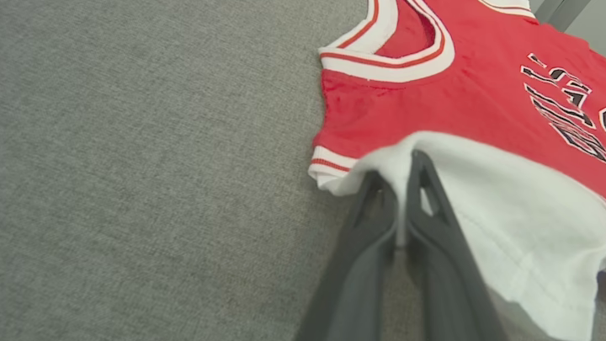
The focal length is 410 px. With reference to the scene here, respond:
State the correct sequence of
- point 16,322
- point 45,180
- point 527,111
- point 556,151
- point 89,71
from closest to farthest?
point 16,322 → point 45,180 → point 89,71 → point 556,151 → point 527,111

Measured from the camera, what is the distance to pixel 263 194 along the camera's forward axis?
0.186m

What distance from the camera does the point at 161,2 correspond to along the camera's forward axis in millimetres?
240

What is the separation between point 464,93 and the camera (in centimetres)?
23.9

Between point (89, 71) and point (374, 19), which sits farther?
point (374, 19)

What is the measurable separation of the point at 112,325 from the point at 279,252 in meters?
0.061

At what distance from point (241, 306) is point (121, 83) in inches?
4.48

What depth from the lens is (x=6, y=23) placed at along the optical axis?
0.206 meters

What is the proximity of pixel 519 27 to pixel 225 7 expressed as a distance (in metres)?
0.275

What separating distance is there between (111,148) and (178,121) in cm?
2.9

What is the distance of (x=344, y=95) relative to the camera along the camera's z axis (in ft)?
0.732

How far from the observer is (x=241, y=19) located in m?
0.249

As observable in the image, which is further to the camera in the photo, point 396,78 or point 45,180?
point 396,78

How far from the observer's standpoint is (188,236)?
172mm

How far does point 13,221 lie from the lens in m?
0.163

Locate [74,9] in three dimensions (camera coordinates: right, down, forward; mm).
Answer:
(-112, -80, 220)

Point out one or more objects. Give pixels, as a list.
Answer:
- white sleeve (518, 221)

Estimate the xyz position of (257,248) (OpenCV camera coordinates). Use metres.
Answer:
(-0.017, 0.031, 0.174)
